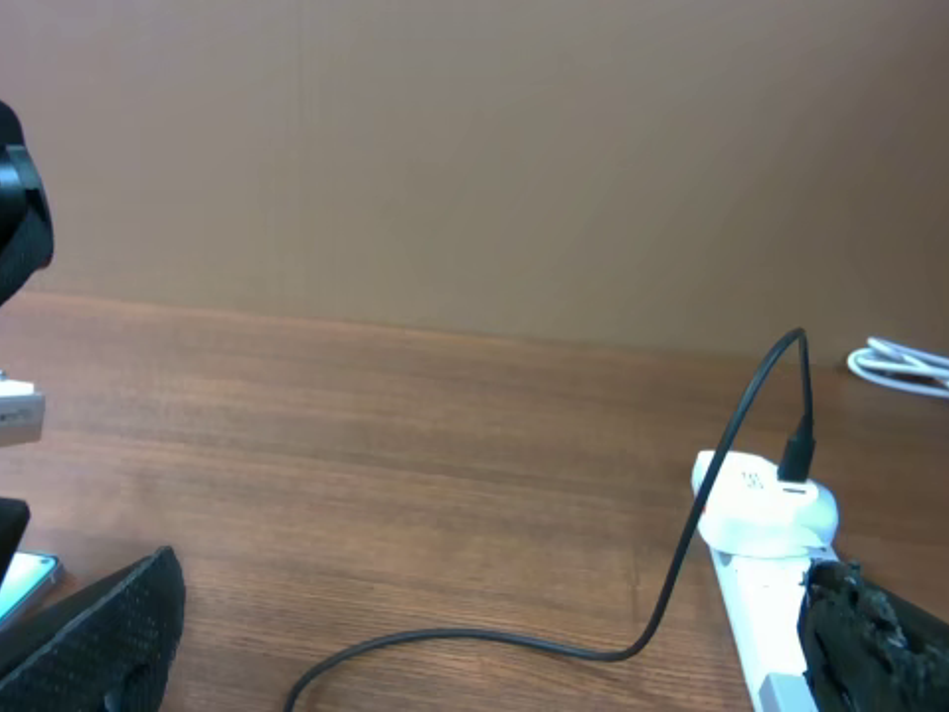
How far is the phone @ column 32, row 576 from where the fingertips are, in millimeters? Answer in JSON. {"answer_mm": 326}
